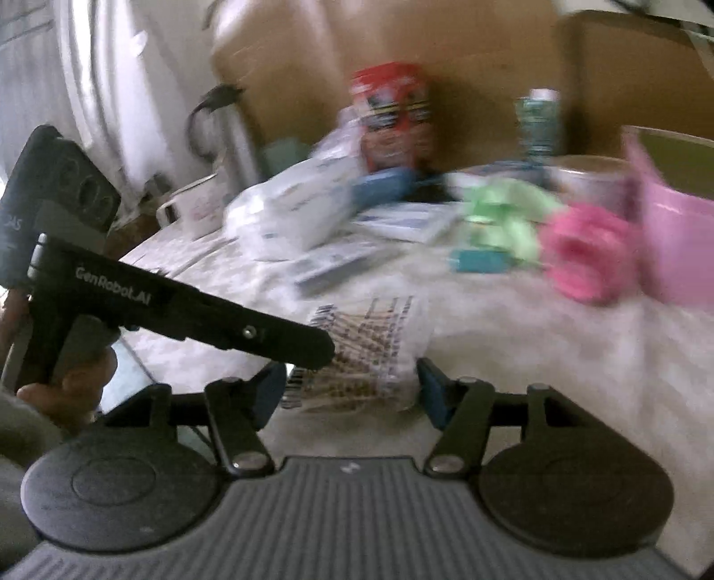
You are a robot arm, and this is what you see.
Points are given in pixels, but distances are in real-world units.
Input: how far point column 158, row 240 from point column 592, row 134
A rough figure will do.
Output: Roughly 0.81 m
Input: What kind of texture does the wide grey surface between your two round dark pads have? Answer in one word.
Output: Ribbed
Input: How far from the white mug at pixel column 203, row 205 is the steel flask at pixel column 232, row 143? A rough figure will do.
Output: Roughly 0.22 m
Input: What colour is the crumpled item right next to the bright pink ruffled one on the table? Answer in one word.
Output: Green
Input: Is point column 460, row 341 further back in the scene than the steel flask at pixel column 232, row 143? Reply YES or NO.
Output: NO
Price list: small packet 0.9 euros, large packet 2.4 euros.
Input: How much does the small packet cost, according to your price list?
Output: 0.9 euros
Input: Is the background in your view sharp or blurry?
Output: The background is blurry, with the objects at the back of the table out of focus.
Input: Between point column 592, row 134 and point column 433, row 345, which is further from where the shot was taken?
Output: Point column 592, row 134
